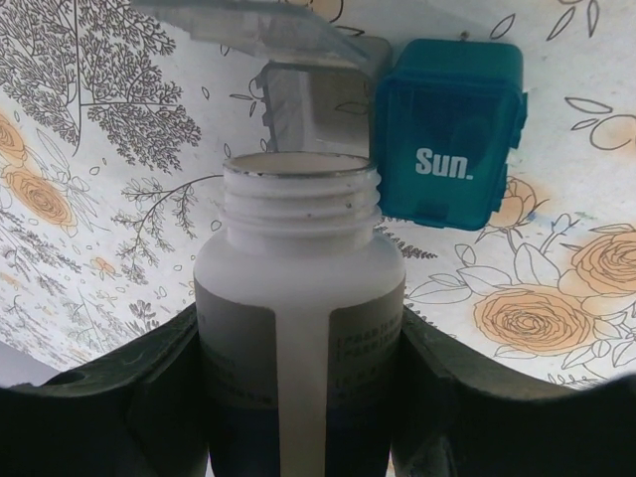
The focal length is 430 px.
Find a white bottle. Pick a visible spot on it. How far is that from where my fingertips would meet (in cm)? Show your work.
Where the fingertips would meet: at (300, 297), depth ≈ 14.9 cm
White bottle: at (300, 273), depth ≈ 8.2 cm
Ahead = object depth − fingertip depth = 8.2 − 14.9 = -6.7 cm
Right of the fingertips ≈ 0.1 cm
Down from the fingertips ≈ -1.3 cm
Distance = √(ahead² + right² + down²) = √((-6.7)² + 0.1² + (-1.3)²) = 6.8 cm
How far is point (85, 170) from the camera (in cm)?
18.8
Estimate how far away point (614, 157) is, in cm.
10.3
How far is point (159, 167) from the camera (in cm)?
16.8
